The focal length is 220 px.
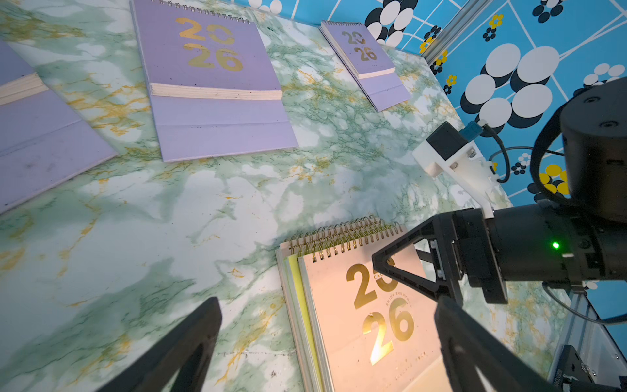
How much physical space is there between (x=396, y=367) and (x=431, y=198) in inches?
10.80

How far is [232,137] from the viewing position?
258 mm

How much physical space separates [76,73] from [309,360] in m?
0.33

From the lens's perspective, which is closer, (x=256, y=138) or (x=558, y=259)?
(x=558, y=259)

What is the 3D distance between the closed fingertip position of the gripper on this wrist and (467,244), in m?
0.13

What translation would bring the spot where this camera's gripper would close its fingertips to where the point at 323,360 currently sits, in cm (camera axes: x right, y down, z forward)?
(-0.1, 9.0, 9.2)

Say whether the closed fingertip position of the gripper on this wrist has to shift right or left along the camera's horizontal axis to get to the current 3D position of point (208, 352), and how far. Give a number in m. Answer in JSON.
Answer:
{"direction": "left", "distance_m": 0.047}

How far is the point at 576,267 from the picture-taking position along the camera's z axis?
14.9cm

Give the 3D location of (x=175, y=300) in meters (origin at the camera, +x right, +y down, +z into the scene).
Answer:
(-0.123, 0.090, 0.181)

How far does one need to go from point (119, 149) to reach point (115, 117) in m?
0.03

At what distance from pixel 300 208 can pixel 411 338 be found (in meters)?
0.18

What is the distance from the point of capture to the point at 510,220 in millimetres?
179

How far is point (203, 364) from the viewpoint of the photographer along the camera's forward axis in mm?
84

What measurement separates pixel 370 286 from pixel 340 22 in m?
0.50

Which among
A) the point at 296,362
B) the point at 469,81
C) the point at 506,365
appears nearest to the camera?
the point at 506,365

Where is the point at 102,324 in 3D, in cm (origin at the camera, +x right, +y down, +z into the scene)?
(-15.9, 9.4, 15.7)

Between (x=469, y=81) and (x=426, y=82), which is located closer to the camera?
(x=426, y=82)

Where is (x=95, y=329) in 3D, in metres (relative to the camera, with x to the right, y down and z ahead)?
(-0.161, 0.096, 0.155)

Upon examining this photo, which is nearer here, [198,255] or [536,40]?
[198,255]

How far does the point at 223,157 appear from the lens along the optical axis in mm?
248

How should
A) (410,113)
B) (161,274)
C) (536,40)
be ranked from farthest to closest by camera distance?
(536,40) → (410,113) → (161,274)

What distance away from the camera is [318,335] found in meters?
0.19

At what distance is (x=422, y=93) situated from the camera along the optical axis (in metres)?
0.58

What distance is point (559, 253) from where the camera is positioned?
15.4 centimetres

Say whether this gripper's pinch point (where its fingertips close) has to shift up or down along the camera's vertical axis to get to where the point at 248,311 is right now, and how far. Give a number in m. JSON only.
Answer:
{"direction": "down", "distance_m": 0.060}

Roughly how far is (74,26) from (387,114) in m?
0.45

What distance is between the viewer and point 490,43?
0.62 m
